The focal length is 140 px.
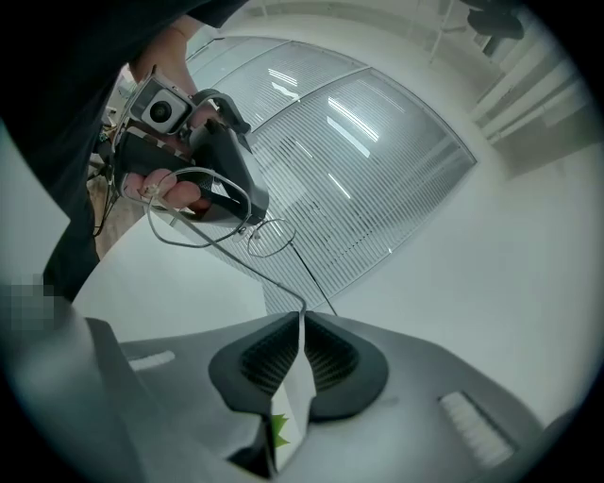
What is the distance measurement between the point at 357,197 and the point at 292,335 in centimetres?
70.9

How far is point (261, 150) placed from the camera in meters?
0.786

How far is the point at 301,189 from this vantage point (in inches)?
28.79

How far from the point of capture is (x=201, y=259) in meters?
0.479

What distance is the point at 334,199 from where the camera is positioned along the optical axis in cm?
69.6

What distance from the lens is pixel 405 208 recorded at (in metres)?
0.624

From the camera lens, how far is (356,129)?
0.677 m

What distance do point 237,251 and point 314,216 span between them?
0.470m

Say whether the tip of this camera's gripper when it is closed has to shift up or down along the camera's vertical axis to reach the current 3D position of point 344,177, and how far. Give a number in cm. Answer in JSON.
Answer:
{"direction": "up", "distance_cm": 37.6}

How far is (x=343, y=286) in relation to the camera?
2.072ft

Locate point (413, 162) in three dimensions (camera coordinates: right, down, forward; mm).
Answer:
(622, -431, 615)

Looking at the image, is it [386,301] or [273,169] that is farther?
[273,169]

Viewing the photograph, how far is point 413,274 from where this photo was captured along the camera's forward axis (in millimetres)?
527

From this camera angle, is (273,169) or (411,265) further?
(273,169)

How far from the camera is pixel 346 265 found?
66.7cm

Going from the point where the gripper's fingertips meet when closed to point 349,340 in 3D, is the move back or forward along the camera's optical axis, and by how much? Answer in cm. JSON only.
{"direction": "back", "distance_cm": 4.6}

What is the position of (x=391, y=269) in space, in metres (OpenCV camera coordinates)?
(0.395, 0.129, 0.564)

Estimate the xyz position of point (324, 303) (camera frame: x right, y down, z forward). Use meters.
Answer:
(0.106, 0.299, 0.637)

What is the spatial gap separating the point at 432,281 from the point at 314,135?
0.966 meters

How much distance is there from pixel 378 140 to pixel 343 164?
0.897ft

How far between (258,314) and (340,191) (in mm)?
695

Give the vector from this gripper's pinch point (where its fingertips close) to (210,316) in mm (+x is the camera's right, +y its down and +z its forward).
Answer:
(-278, 187, 265)

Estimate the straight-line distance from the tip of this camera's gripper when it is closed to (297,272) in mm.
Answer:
603

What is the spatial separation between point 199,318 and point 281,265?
44.1cm
